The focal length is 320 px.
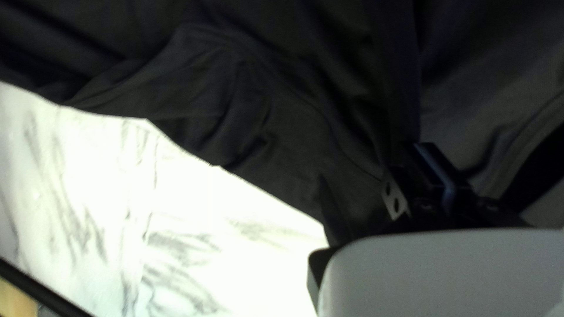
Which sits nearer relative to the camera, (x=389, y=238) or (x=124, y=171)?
(x=389, y=238)

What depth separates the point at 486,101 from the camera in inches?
7.62

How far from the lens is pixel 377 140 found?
0.218 m

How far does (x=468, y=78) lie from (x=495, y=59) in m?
0.017

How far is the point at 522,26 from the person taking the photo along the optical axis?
173mm

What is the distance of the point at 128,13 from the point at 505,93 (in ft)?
0.938

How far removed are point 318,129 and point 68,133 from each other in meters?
0.274

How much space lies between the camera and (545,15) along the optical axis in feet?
0.549

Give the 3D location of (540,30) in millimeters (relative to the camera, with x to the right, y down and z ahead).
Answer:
(139, -73, 171)

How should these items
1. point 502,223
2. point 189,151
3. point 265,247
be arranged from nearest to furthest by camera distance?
1. point 502,223
2. point 189,151
3. point 265,247

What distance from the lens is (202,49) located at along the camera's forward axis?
25.0 centimetres

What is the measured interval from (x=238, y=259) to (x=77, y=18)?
10.55 inches

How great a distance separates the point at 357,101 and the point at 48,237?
43.0 centimetres

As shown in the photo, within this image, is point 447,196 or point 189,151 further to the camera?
point 189,151

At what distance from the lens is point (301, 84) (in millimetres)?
235

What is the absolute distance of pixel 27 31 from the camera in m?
0.296

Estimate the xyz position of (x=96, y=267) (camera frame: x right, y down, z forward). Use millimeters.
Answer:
(-236, 128, 401)

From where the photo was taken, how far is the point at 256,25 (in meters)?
0.233

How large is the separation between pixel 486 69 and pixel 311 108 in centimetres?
11.2

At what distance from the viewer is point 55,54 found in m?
0.297

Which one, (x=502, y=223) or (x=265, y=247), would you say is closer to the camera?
(x=502, y=223)

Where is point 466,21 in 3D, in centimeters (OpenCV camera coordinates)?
(10.7, -8.4, 18.4)

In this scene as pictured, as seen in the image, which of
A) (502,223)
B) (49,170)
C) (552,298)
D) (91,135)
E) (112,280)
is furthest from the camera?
(112,280)
